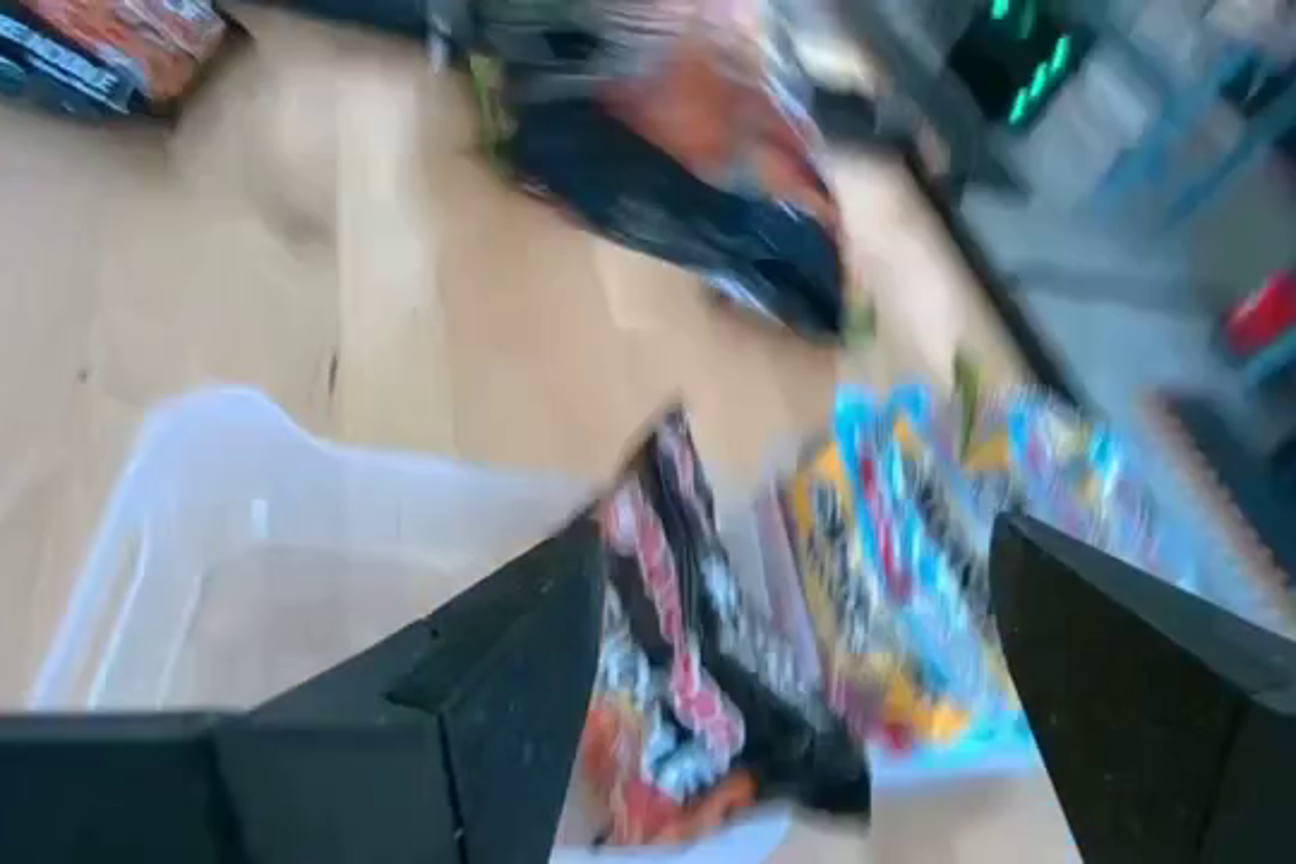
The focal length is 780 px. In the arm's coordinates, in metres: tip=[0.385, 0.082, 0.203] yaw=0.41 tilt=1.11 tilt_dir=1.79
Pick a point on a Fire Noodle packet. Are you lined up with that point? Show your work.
Fire Noodle packet: pixel (711, 735)
Going straight down, the gripper lands: below the picture
Error right in the picture ≈ 0.034 m
Error up in the picture ≈ 0.020 m
Picture right, in the arm's axes = (cos(yaw), sin(yaw)) = (cos(0.41), sin(0.41)) = (0.917, 0.399)
Picture up, in the arm's axes = (-sin(yaw), cos(yaw)) = (-0.399, 0.917)
Move = error right × picture right + error up × picture up = 0.034 × (0.917, 0.399) + 0.020 × (-0.399, 0.917) = (0.023, 0.032) m
Goal = tip + move = (0.385, 0.082) + (0.023, 0.032) = (0.408, 0.114) m
Distance to move = √(0.023² + 0.032²) = 0.039 m
Lined up (within 0.02 m)? 0.039 ≥ 0.02, so no
